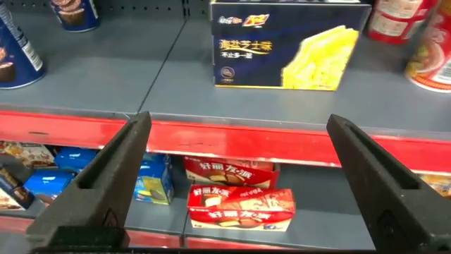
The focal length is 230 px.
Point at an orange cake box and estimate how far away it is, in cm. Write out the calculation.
Pixel: (226, 207)
Endpoints: (188, 205), (294, 210)
Size in the image = sqrt((294 - 188)**2 + (210 - 205)**2) = 106 px
Actual size ~ 22.5 cm
Distance = focal length * actual size / size in the image = 230 * 22.5 / 106 = 48.8 cm
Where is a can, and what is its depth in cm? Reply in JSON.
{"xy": [75, 11], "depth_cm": 39.7}
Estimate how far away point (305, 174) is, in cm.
65.1
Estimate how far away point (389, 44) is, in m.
0.38
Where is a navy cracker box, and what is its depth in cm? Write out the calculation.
Pixel: (285, 39)
Endpoints: (213, 45), (354, 45)
Size in the image = 354 - 213 = 141 px
Actual size ~ 15.4 cm
Distance = focal length * actual size / size in the image = 230 * 15.4 / 141 = 25.1 cm
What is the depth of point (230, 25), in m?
0.24
